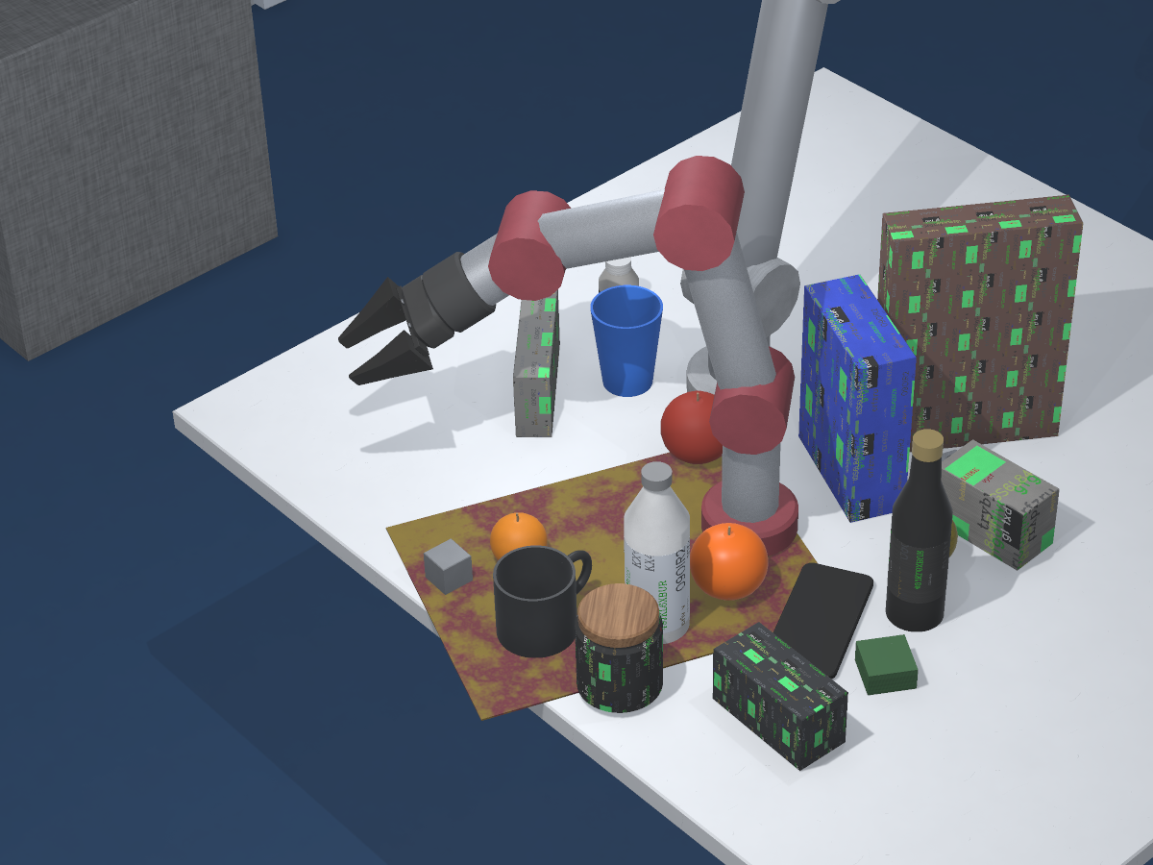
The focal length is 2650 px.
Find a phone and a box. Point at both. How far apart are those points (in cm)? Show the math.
Phone: pixel (823, 614), depth: about 271.7 cm
Box: pixel (999, 505), depth: about 274.6 cm
Gap across the image: about 21.6 cm
Depth gap = 274.6 - 271.7 = 2.9 cm
Straight-line distance = sqrt(gap across the image^2 + depth gap^2) = sqrt(21.6^2 + 2.9^2) = 21.8 cm
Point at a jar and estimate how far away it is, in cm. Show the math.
Pixel: (619, 648)
Opposite edges: (618, 583), (618, 712)
Apparent span = 712 - 583 = 129 px
Physical span: about 12.7 cm
Distance = focal length * physical span / apparent span = 2650 * 12.7 / 129 = 260.9 cm
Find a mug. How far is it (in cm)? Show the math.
Pixel: (537, 599)
Opposite edges: (532, 658), (545, 546)
Apparent span = sqrt((545 - 532)^2 + (658 - 546)^2) = 113 px
Physical span: about 11.5 cm
Distance = focal length * physical span / apparent span = 2650 * 11.5 / 113 = 269.7 cm
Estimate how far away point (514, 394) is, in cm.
292.6
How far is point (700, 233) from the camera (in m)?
2.549
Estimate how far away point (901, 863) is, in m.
2.470
